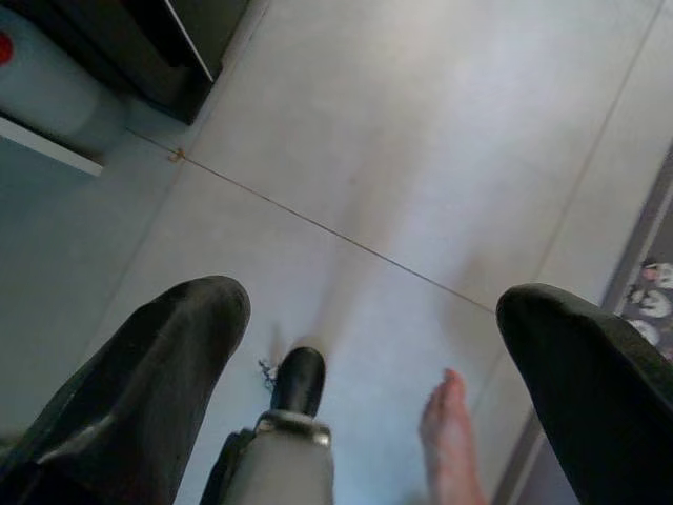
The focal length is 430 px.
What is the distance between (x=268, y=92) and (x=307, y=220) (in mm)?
220

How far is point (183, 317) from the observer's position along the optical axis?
2.91 inches

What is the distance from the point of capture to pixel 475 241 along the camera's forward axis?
2.251ft

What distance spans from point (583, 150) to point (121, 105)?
0.748 meters

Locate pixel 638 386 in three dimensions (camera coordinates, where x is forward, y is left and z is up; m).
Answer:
(0.062, -0.044, -0.020)

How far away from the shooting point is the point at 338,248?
0.672 meters

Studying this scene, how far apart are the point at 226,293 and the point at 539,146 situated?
73.2cm

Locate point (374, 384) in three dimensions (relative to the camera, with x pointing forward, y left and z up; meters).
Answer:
(0.661, -0.060, -0.205)

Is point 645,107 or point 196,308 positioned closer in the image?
point 196,308

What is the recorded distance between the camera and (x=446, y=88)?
2.298 ft

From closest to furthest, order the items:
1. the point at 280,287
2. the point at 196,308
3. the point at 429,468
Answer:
the point at 196,308 < the point at 429,468 < the point at 280,287

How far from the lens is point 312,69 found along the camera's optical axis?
692mm

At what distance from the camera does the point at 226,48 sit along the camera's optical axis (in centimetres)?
63.4

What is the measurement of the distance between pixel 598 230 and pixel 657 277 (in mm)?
122

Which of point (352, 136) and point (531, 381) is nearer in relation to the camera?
point (531, 381)

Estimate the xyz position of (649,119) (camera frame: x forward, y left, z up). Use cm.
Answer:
(71.7, -53.1, 22.7)

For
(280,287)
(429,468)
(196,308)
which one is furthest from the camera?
(280,287)

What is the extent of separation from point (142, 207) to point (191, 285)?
0.649m

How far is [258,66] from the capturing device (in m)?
0.689

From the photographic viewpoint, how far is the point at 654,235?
0.701m

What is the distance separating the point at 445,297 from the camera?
67.6 centimetres

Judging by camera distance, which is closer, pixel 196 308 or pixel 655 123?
pixel 196 308

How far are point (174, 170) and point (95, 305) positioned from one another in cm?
24.3
